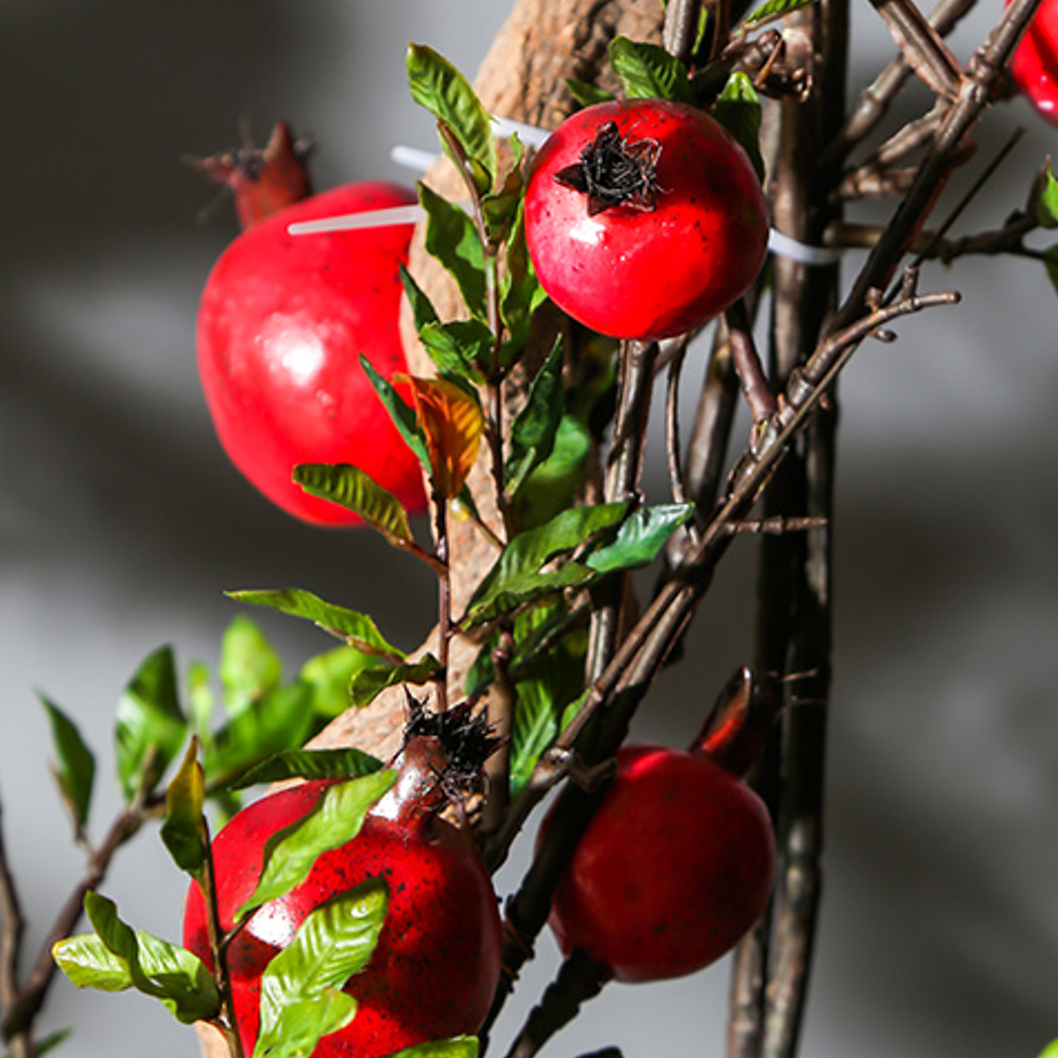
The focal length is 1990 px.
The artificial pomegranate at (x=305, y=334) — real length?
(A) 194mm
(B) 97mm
B
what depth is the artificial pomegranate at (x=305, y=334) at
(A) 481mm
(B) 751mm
A
